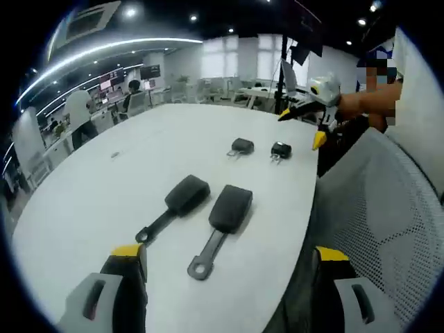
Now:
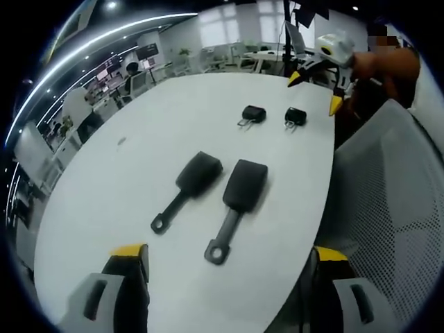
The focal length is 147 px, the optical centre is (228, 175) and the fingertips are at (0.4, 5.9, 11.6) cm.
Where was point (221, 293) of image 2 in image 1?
[202, 308]
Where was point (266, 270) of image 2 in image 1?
[248, 287]
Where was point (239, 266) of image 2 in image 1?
[223, 281]
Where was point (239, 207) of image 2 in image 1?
[224, 228]
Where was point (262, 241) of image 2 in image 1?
[244, 259]
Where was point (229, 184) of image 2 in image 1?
[216, 207]
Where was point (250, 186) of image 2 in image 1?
[235, 209]
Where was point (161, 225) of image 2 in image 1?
[146, 238]
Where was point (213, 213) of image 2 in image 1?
[198, 231]
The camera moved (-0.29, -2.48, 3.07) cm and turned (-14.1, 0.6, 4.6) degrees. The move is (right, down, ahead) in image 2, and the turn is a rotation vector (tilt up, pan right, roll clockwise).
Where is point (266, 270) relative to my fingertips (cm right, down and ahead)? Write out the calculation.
Same point in image 1: (248, 287)
Lens distortion: too large to triangulate
Depth ≈ 15.4 cm
Right of the camera ≈ 4.8 cm
Down from the camera ≈ 11.9 cm
Offset = (right, down, depth) - fingertips = (4.8, 11.9, 15.4) - (0.4, 5.9, 11.6) = (4.4, 6.0, 3.8) cm
Would the fingertips close on that exact spot? no
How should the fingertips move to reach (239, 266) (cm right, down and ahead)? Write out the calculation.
Same point in image 1: (223, 281)
Lens distortion: too large to triangulate
Depth ≈ 16.2 cm
Right of the camera ≈ 1.4 cm
Down from the camera ≈ 11.5 cm
Offset = (right, down, depth) - fingertips = (1.4, 11.5, 16.2) - (0.4, 5.9, 11.6) = (1.0, 5.6, 4.6) cm
Would the fingertips close on that exact spot? no
